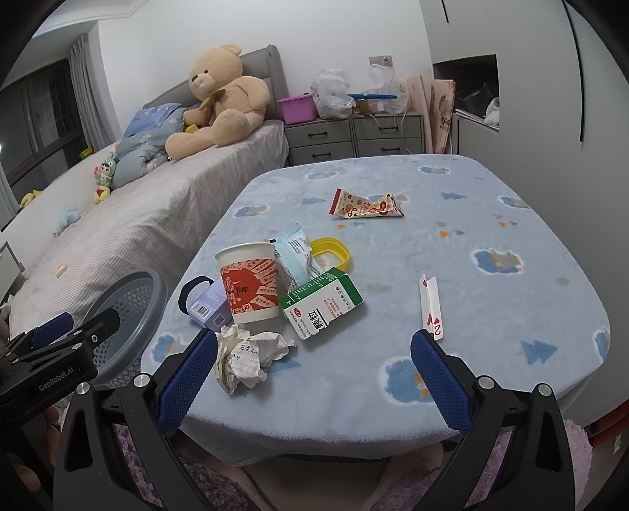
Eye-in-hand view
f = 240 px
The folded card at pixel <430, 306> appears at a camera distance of 23.9 centimeters.
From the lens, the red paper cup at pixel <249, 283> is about 24.3 centimeters away.
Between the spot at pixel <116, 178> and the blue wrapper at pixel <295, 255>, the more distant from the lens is the spot at pixel <116, 178>.
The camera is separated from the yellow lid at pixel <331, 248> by 36.1 centimeters.
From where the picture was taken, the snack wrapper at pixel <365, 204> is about 42.3 centimeters away.
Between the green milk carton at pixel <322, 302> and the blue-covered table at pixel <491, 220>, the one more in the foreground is the green milk carton.
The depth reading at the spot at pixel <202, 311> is 27.1 centimeters.
